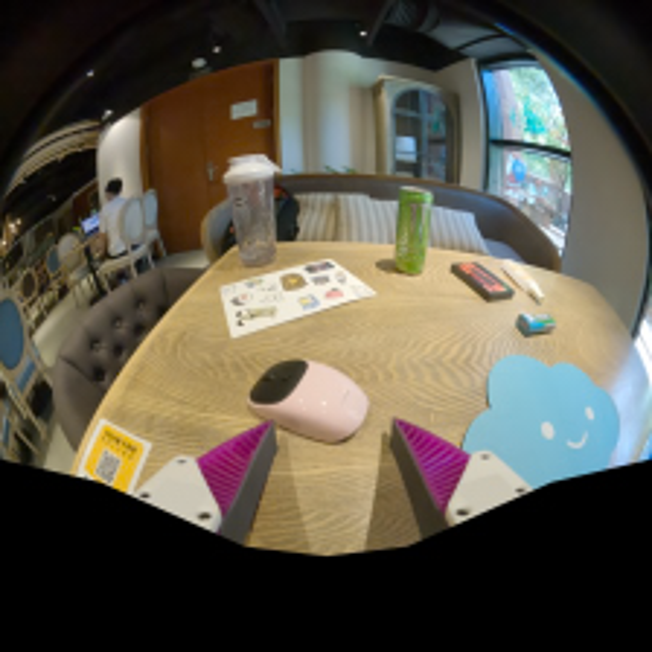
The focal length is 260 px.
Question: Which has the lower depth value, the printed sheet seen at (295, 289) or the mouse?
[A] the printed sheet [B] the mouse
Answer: B

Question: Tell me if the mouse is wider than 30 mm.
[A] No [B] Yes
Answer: B

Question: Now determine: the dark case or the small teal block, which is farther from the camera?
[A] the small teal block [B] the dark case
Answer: B

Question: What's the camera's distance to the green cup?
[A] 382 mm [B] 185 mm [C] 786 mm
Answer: A

